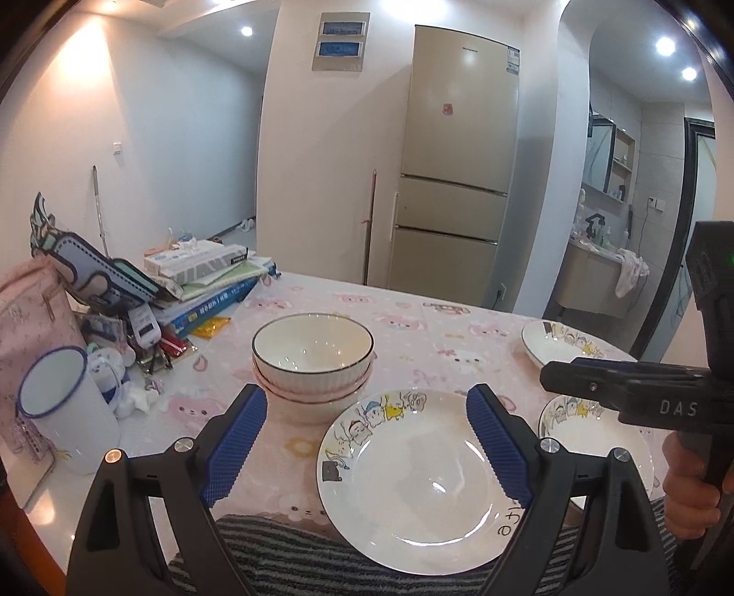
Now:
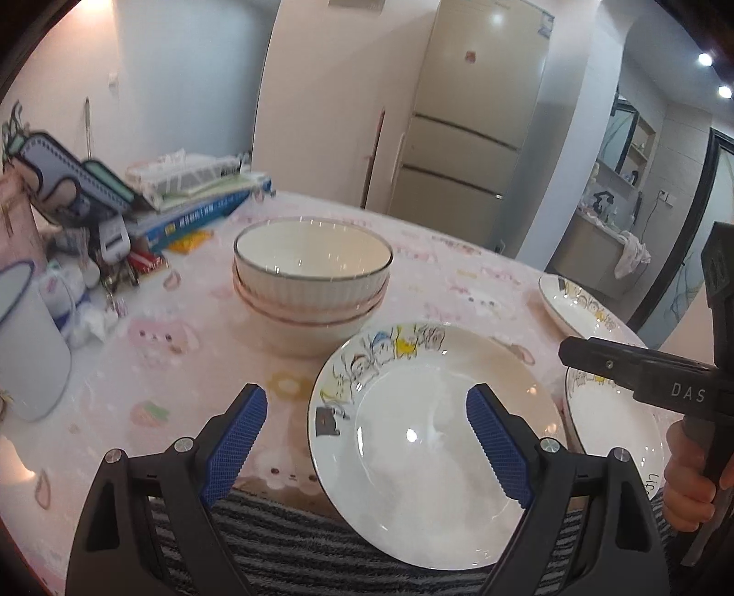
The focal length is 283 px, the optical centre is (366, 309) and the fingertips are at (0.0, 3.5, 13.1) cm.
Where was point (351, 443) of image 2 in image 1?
[351, 486]
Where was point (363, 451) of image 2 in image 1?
[361, 492]
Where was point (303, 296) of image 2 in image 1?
[307, 385]
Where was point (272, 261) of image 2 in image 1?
[282, 353]
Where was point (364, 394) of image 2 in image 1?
[361, 450]
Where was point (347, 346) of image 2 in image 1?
[345, 415]
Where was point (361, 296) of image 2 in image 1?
[350, 379]
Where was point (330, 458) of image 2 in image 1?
[334, 497]
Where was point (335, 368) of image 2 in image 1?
[336, 432]
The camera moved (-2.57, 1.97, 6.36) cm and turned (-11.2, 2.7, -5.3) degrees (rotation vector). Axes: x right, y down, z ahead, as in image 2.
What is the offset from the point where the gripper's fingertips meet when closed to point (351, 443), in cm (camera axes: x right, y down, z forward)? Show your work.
In image 1: (351, 486)
Lens distortion: too large to triangulate
Depth by eye ~ 17.0 cm
Right of the camera ~ -1.0 cm
Down from the camera ~ 8.8 cm
Offset = (right, down, depth) - fingertips = (-1.0, 8.8, 17.0) - (0.0, 3.5, 13.1) = (-1.0, 5.3, 3.9) cm
Between the fingers? no
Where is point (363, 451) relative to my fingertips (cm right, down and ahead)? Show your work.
In image 1: (361, 492)
Lens distortion: too large to triangulate
Depth by eye ~ 16.9 cm
Right of the camera ~ -0.2 cm
Down from the camera ~ 9.3 cm
Offset = (right, down, depth) - fingertips = (-0.2, 9.3, 16.9) - (0.0, 3.5, 13.1) = (-0.2, 5.8, 3.8) cm
Between the fingers? no
